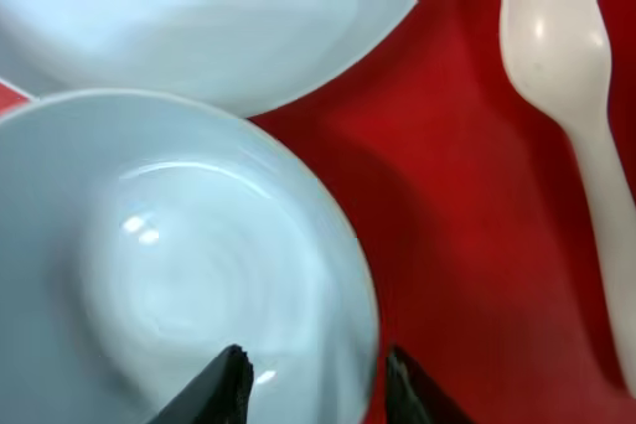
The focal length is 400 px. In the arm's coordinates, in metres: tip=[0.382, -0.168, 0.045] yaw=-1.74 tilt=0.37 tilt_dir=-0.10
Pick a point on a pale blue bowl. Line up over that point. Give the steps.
Pale blue bowl: pixel (144, 273)
Where the gripper would land: (317, 326)
Error right in the picture ≈ -0.055 m
Error up in the picture ≈ 0.015 m
Picture right, in the arm's axes = (cos(yaw), sin(yaw)) = (cos(-1.74), sin(-1.74)) = (-0.168, -0.986)
Picture up, in the arm's axes = (-sin(yaw), cos(yaw)) = (0.986, -0.168)
Move = error right * picture right + error up * picture up = -0.055 * (-0.168, -0.986) + 0.015 * (0.986, -0.168) = (0.024, 0.052) m
New position = tip + move = (0.382, -0.168) + (0.024, 0.052) = (0.406, -0.116) m
Distance to move = sqrt(0.024^2 + 0.052^2) = 0.057 m
Already lined up (within 0.02 m)? 0.057 >= 0.02, so no
